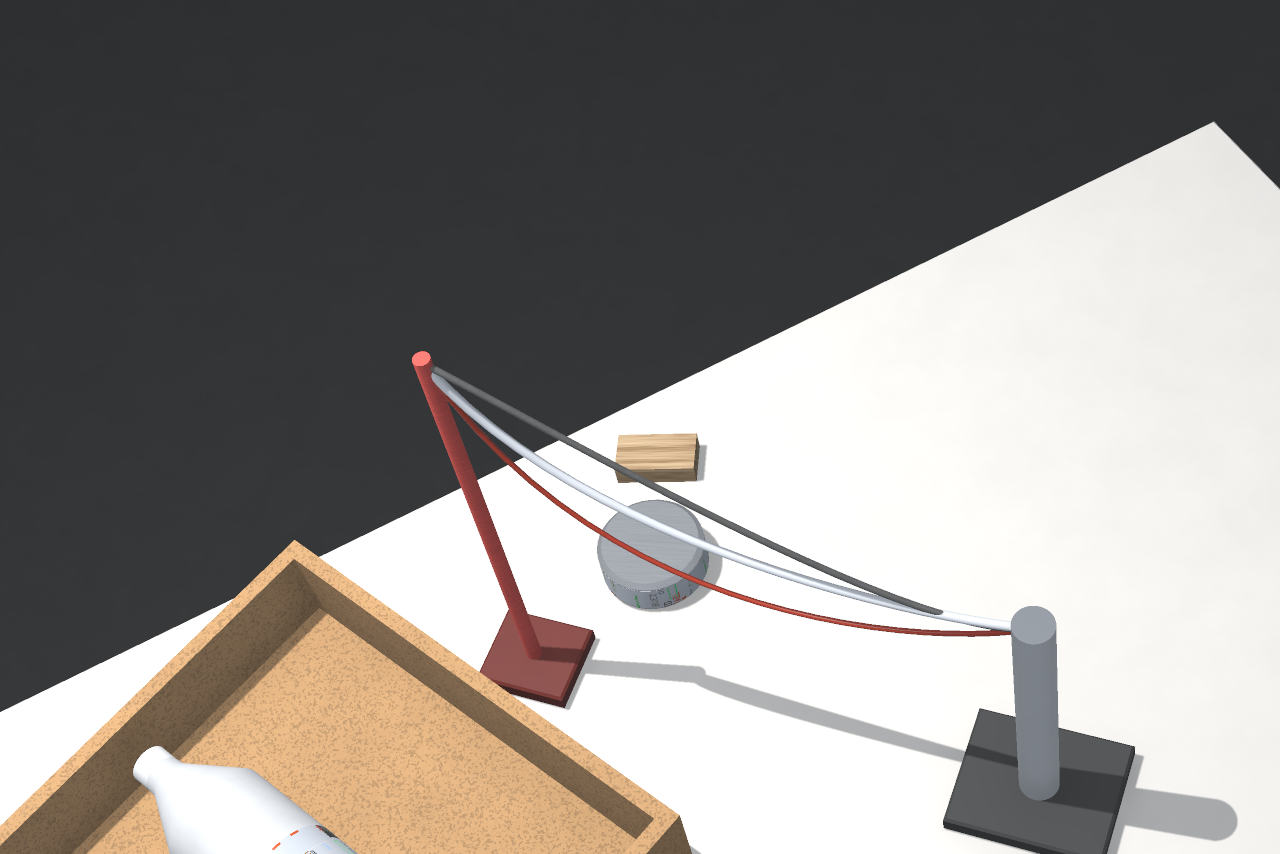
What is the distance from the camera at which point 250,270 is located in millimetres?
3245

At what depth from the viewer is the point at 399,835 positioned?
1648mm

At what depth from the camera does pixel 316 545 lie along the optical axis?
2.927m

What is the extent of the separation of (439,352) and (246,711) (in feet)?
4.582

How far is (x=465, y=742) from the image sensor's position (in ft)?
5.533

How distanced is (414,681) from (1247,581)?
2.097 ft

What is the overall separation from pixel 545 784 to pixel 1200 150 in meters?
0.799

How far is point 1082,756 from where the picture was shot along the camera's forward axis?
158.4 cm

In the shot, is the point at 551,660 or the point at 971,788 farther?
the point at 551,660

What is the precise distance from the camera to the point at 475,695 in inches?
64.55

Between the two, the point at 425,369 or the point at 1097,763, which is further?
the point at 1097,763

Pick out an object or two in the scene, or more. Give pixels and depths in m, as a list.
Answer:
- can (644,576): 1.712 m

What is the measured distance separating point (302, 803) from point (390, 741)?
8.0 cm

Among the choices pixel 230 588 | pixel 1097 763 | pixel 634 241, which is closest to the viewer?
pixel 1097 763

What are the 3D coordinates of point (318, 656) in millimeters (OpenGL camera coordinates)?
(-254, -181, -1755)

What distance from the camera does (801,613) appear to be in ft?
4.937

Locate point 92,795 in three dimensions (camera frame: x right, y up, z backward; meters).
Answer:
(-0.412, -0.277, -1.670)

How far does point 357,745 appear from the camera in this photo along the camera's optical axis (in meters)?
1.700
